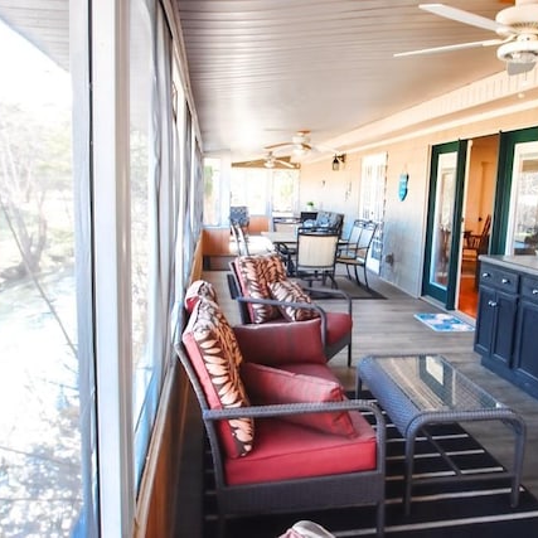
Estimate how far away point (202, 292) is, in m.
2.943
